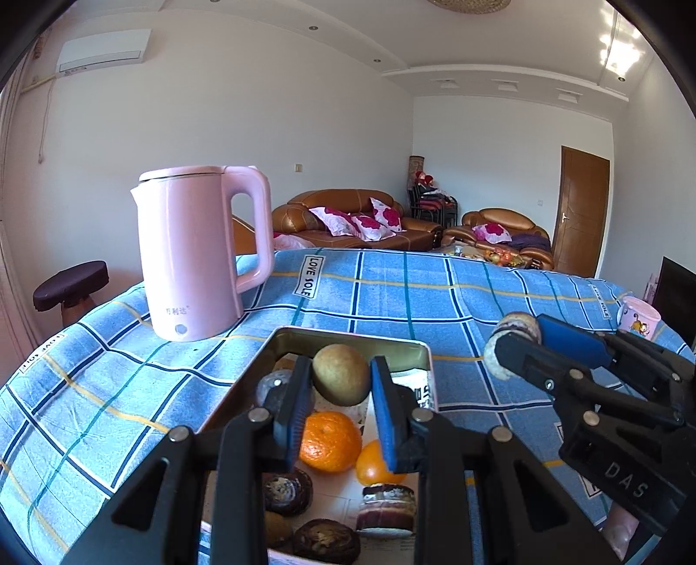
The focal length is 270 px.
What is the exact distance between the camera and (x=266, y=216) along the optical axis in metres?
0.32

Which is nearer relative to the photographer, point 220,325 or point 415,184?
point 220,325

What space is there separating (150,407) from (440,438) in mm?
241

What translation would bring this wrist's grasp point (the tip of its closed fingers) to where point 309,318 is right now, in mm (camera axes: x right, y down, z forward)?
(-42, -7, 225)

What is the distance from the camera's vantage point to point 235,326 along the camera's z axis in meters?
0.34

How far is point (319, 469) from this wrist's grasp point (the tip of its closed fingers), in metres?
0.08

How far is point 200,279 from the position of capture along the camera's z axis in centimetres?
29.2

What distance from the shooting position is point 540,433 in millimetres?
171

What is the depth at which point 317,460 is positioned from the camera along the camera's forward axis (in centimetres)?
14.9

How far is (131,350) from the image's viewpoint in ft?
0.83

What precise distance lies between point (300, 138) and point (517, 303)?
278.4cm

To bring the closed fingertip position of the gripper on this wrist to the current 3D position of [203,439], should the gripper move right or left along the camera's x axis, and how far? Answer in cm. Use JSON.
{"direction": "left", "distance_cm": 4.4}

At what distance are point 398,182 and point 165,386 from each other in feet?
14.48

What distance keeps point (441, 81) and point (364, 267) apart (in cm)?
432.4

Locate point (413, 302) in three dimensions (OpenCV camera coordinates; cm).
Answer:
(11.0, 0.7, 38.9)

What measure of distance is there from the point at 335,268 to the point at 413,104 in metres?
4.96

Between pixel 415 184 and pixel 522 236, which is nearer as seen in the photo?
pixel 522 236

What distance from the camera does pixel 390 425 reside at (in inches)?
2.99

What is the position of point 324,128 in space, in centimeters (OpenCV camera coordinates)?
(-18.0, -195.6, 263.9)

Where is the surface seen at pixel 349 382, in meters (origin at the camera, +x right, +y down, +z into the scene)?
(0.004, 0.036, 0.108)

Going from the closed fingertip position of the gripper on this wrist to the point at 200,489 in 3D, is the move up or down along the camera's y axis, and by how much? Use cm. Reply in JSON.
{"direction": "down", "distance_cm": 2.2}

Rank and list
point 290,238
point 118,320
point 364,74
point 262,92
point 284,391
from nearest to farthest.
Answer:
point 284,391 → point 118,320 → point 290,238 → point 262,92 → point 364,74

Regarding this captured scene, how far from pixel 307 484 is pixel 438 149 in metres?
4.84

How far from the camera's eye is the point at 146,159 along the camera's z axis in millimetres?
1429

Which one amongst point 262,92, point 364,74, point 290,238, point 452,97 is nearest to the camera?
point 290,238

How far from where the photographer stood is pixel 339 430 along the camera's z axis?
0.16 meters

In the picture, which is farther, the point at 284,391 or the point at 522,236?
the point at 522,236
